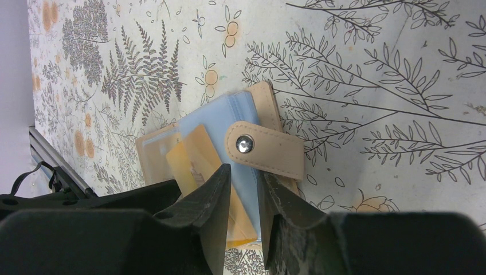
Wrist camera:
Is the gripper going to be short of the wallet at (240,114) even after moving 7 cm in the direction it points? Nope.
